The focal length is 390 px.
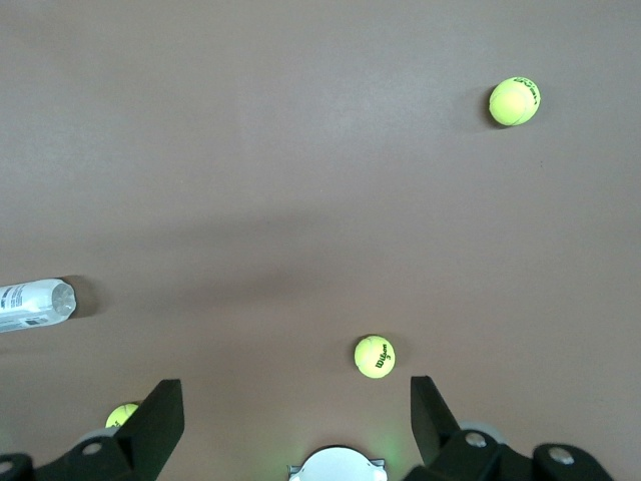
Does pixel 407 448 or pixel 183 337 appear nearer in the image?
pixel 183 337

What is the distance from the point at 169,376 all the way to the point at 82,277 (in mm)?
233

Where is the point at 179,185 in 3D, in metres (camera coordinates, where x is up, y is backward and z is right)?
(0.091, -0.626, -0.232)

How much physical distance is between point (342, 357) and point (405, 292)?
0.163 meters

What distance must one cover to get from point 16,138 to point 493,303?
0.829 metres

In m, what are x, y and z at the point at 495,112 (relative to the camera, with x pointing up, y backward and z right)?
(0.189, -0.563, 0.252)

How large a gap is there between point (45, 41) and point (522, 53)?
716mm

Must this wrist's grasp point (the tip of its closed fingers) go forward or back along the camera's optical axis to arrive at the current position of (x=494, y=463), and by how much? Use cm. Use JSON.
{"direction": "back", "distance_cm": 6.8}

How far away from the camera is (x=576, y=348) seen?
2.230ft

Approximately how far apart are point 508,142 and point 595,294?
0.306 metres

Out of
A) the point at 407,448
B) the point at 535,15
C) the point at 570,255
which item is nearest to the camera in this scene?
the point at 535,15

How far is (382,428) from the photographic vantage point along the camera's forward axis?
72.3 cm

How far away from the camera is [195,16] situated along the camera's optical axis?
56.8cm

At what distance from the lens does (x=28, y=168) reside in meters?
0.624

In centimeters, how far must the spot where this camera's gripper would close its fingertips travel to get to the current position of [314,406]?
60.3

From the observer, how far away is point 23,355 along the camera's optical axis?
2.302ft

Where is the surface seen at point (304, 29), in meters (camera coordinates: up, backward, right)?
(0.314, -0.570, -0.027)

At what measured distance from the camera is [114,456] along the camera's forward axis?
0.100 m

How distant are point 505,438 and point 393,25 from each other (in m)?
0.746

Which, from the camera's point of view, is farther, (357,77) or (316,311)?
(316,311)

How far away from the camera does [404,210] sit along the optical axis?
630mm

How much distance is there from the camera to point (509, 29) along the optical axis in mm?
565

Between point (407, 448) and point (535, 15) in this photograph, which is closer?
point (535, 15)

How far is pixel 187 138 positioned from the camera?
23.97 inches

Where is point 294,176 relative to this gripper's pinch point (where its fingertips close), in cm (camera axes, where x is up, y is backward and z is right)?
(16.4, -45.6, -3.4)

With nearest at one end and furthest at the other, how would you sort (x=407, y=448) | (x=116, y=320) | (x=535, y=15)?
(x=535, y=15), (x=116, y=320), (x=407, y=448)

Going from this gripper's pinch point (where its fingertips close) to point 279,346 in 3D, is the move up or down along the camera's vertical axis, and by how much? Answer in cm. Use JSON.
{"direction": "down", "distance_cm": 12.5}
